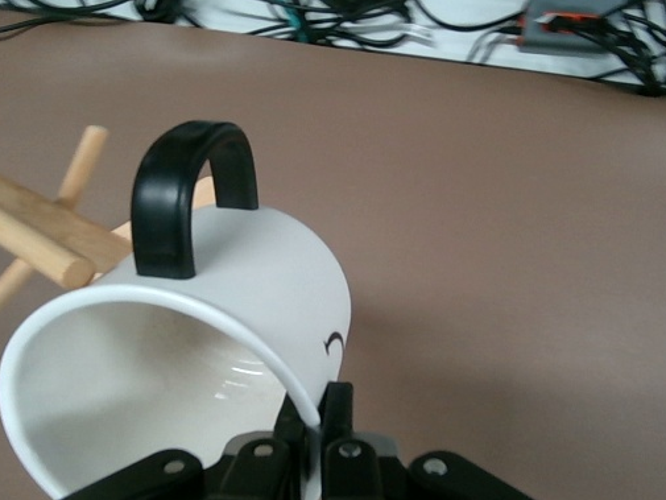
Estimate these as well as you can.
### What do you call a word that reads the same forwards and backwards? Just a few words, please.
A palindrome

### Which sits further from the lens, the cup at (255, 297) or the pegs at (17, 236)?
The pegs

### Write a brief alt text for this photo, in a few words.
Robot gripper holding a white mug by its rim

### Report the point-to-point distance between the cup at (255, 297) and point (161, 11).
19.4 inches

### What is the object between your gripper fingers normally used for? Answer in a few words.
Drinking hot beverages

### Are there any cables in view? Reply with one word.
Yes

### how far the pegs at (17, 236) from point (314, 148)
13.9 inches

